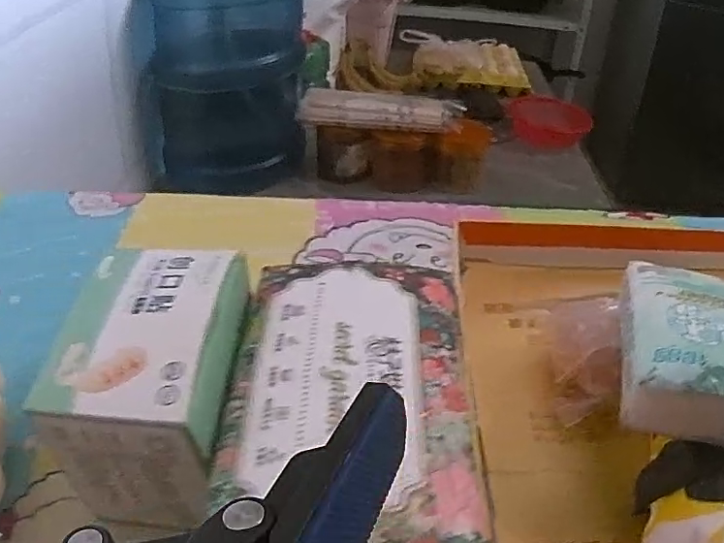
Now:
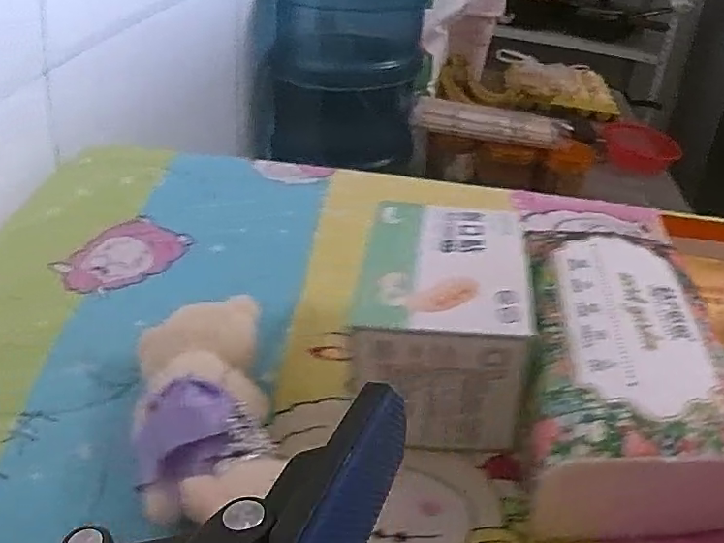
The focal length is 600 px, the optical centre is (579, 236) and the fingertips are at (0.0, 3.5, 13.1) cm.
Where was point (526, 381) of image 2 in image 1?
[204, 468]
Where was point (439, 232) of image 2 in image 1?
[139, 287]
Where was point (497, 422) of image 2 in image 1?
[199, 506]
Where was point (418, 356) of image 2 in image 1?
[90, 441]
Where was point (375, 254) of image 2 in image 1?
[74, 319]
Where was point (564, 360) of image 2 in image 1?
[234, 447]
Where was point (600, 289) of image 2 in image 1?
[304, 347]
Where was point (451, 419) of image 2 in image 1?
[159, 501]
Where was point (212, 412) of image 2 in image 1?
out of view
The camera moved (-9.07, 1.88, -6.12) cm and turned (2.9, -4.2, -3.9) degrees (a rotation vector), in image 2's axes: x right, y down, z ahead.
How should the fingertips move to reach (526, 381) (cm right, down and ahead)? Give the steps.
Same point in image 1: (204, 468)
Lens distortion: too large to triangulate
Depth ≈ 21.6 cm
Right of the camera = (x - centre x) × depth / focal length = (526 - 579) × 21.6 / 600 = -1.9 cm
Down from the camera = (y - centre y) × depth / focal length = (381 - 236) × 21.6 / 600 = 5.2 cm
Offset = (right, down, depth) - fingertips = (-1.9, 5.2, 21.6) - (0.0, 3.5, 13.1) = (-1.9, 1.7, 8.5) cm
Would the fingertips close on that exact spot? no
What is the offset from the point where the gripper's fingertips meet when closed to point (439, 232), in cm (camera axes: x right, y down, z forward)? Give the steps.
Same point in image 1: (139, 287)
Lens distortion: too large to triangulate
Depth ≈ 24.7 cm
Right of the camera = (x - centre x) × depth / focal length = (439 - 579) × 24.7 / 600 = -5.8 cm
Down from the camera = (y - centre y) × depth / focal length = (232 - 236) × 24.7 / 600 = -0.2 cm
Offset = (right, down, depth) - fingertips = (-5.8, -0.2, 24.7) - (0.0, 3.5, 13.1) = (-5.8, -3.7, 11.6) cm
Would the fingertips close on that exact spot? no
